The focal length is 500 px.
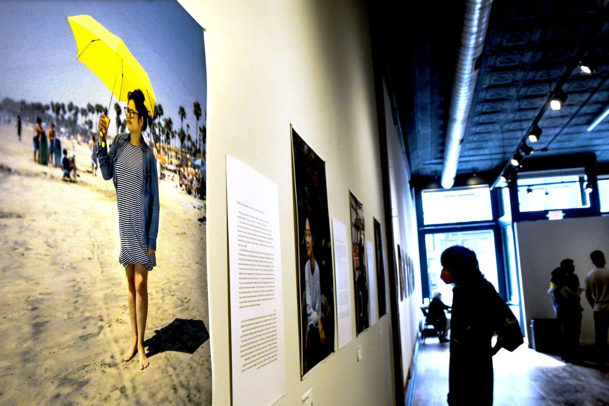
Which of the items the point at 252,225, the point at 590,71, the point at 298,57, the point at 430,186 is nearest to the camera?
the point at 252,225

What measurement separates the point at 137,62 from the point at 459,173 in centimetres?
1644

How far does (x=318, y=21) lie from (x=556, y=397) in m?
6.56

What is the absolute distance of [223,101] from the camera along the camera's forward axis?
129cm

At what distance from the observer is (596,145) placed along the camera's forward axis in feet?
44.5

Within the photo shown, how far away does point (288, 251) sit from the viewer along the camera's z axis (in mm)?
1822

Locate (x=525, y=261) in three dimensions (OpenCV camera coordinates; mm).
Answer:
(5612, 1492, 12734)

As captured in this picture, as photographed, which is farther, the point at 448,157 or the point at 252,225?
the point at 448,157

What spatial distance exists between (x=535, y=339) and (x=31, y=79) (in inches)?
507

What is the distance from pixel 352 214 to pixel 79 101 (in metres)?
2.71

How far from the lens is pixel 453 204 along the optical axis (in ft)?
55.5

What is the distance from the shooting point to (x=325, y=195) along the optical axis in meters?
2.41

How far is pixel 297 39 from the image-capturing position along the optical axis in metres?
2.19

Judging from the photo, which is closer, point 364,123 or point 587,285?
point 364,123

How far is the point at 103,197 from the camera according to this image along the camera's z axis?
0.77 metres

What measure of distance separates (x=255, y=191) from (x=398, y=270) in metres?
6.36

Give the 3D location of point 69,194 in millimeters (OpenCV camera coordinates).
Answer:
(-328, -12, 700)

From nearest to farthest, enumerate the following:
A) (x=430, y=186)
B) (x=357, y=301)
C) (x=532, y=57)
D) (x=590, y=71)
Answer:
(x=357, y=301), (x=590, y=71), (x=532, y=57), (x=430, y=186)

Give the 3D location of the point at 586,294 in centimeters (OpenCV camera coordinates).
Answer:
(542, 175, 960)

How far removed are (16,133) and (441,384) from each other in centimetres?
854

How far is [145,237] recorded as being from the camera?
863 mm

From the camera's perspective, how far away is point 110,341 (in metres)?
0.76

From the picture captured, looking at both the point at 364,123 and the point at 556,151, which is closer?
the point at 364,123
